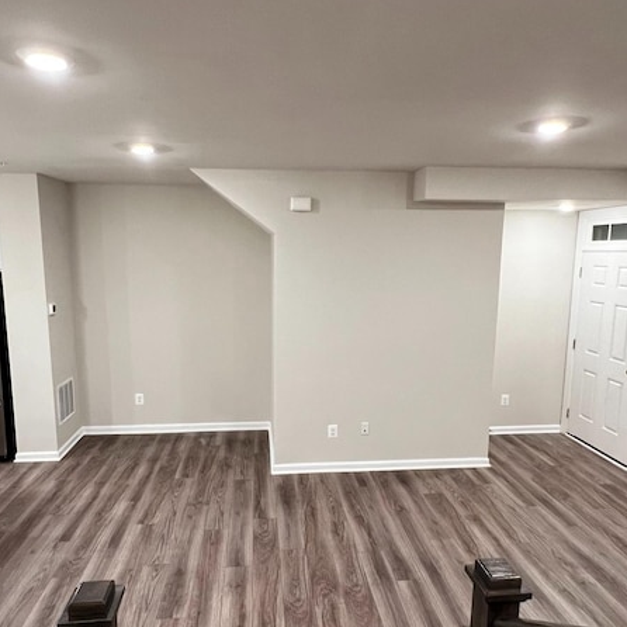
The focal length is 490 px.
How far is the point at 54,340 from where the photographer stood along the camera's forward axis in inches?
176

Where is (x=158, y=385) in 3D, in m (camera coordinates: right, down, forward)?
(-1.69, 0.79, 5.22)

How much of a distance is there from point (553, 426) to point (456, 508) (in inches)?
92.7

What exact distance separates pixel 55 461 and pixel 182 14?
170 inches

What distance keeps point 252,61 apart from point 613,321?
4.40 metres

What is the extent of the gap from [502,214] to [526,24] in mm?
2978

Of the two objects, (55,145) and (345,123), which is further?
(55,145)

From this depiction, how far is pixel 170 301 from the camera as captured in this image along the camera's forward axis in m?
5.13

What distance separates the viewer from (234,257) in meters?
5.15

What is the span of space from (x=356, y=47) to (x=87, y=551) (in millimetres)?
3287

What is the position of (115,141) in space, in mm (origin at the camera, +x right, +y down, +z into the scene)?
(-1214, -1054, 2975)

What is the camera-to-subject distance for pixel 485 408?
4.47 m

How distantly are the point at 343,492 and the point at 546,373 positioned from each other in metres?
2.84

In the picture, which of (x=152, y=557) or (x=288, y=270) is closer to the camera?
(x=152, y=557)

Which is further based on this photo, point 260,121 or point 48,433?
point 48,433

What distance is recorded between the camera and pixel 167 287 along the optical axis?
16.8ft

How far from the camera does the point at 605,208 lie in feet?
15.9

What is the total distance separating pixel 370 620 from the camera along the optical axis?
2.55 metres

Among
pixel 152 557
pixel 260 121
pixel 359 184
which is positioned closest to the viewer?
pixel 260 121

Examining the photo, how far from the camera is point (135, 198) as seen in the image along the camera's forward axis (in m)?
4.98

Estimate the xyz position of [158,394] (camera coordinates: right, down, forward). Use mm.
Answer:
(-1698, 885, 5243)

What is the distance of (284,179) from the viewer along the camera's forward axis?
4046 millimetres

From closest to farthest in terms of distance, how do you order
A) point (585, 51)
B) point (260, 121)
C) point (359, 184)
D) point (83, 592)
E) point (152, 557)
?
point (83, 592) → point (585, 51) → point (260, 121) → point (152, 557) → point (359, 184)
